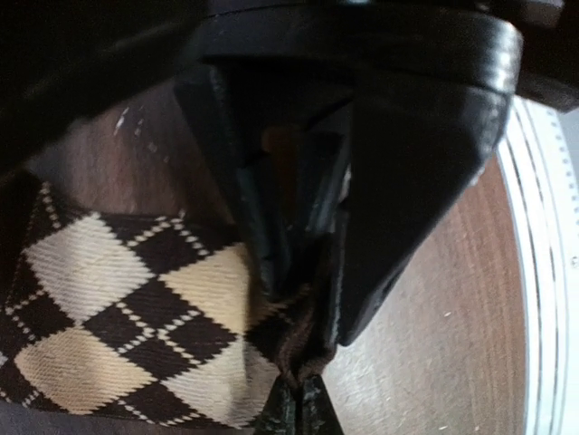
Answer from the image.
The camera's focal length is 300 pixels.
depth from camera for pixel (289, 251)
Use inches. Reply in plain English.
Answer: It's 3.9 in away.
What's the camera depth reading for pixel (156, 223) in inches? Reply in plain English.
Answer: 3.9 in.
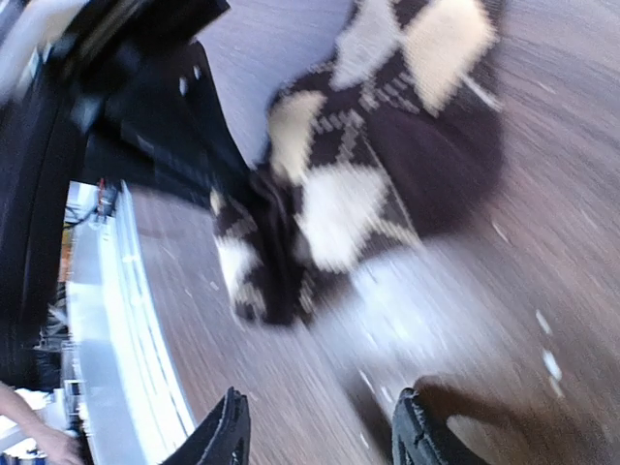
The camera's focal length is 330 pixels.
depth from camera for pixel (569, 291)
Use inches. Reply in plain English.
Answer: It's 2.6 in away.
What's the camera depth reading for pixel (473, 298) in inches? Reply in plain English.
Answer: 3.4 in.
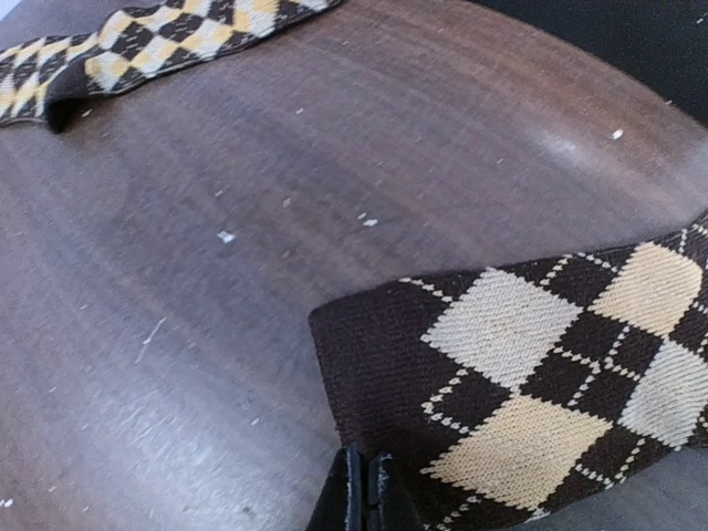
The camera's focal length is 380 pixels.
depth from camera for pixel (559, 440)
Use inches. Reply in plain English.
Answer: It's 3.5 in away.
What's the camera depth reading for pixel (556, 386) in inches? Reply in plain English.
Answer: 3.7 in.
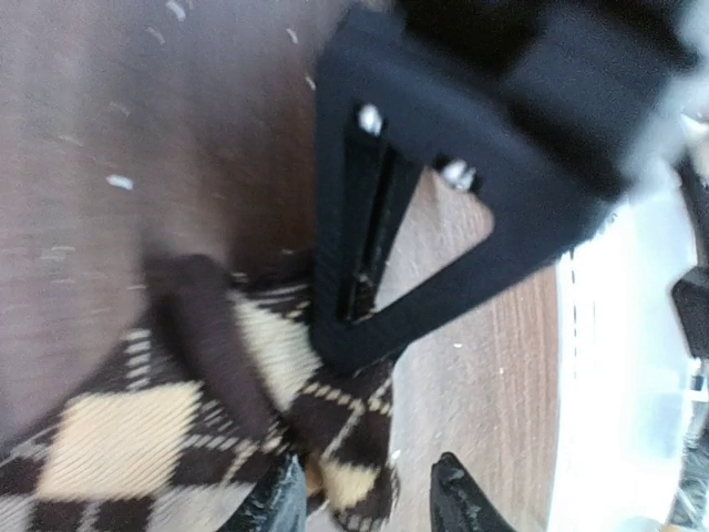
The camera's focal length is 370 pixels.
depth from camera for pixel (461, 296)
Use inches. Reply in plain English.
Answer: It's 2.7 in away.
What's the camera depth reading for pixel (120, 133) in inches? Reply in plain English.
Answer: 3.4 in.
